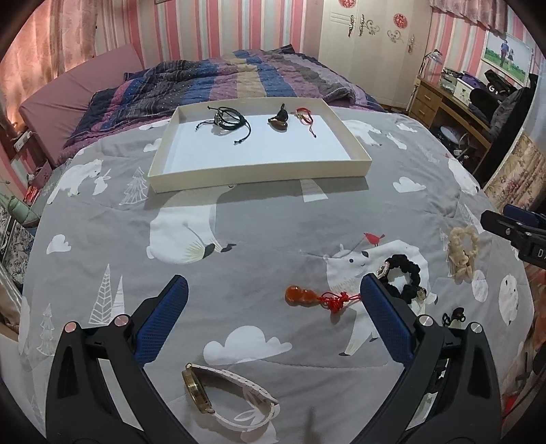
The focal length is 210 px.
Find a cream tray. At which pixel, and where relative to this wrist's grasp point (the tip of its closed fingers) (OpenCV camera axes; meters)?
(259,172), offset (-0.017, -0.095, 0.147)

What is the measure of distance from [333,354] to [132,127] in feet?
4.321

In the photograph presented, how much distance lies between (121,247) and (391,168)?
450mm

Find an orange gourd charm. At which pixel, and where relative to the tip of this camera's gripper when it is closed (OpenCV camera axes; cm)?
(302, 296), offset (3.0, 4.3, 6.6)

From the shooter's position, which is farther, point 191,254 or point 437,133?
point 437,133

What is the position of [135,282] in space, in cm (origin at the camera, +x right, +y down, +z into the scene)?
(-15.4, 7.3, 19.3)

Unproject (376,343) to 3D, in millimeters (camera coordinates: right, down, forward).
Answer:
(106, 128, 168)

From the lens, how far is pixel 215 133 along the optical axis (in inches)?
14.43

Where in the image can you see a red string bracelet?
(304, 118)

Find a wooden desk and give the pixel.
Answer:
(454, 106)

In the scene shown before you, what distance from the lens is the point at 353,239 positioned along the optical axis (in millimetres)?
243

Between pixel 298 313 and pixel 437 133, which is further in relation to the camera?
pixel 437 133

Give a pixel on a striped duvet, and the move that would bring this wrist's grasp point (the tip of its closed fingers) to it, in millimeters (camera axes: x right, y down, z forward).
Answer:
(239, 79), offset (-229, -984, 1077)

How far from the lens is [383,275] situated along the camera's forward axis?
0.200 meters

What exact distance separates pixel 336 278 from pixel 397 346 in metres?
0.152

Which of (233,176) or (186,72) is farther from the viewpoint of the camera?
(186,72)

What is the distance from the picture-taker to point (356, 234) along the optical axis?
24.8cm

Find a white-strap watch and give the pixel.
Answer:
(225, 398)

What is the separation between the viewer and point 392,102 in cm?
231.5

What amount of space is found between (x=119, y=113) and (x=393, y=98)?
3150mm

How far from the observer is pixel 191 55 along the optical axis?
1991 mm

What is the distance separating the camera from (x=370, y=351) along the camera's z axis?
0.164m

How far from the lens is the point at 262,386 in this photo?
0.144m
